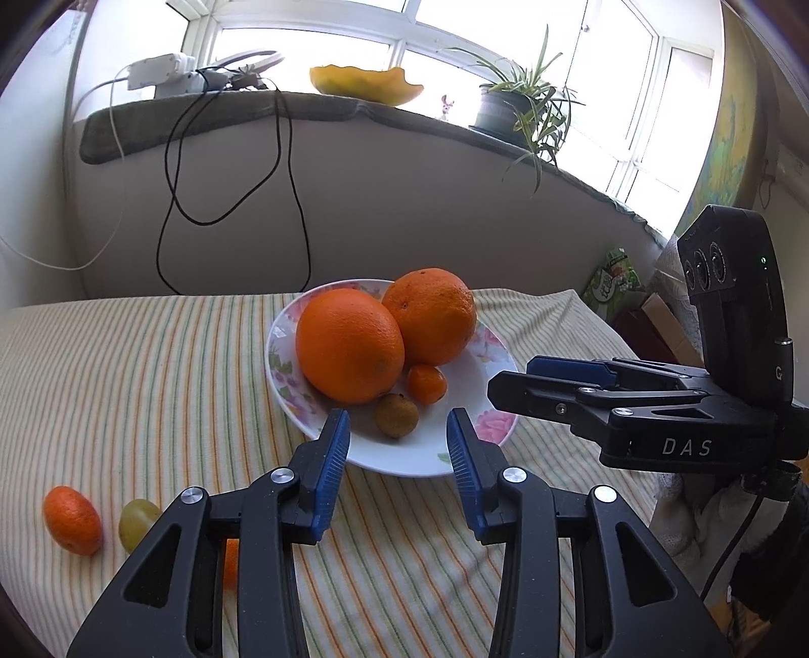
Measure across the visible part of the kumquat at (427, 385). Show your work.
Real span: about 2.9 cm
Endpoints: (411, 367), (439, 399)
Span in the image = sqrt((439 - 411)^2 + (399 - 367)^2) = 43 px
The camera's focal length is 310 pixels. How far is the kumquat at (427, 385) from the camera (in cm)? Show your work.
Depth = focal length * real span / span in the image = 310 * 2.9 / 43 = 20.9 cm
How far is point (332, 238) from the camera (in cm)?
46.7
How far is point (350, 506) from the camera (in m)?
0.151
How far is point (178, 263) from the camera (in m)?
0.383
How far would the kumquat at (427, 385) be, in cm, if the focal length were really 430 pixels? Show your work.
Depth = focal length * real span / span in the image = 430 * 2.9 / 43 = 29.0 cm
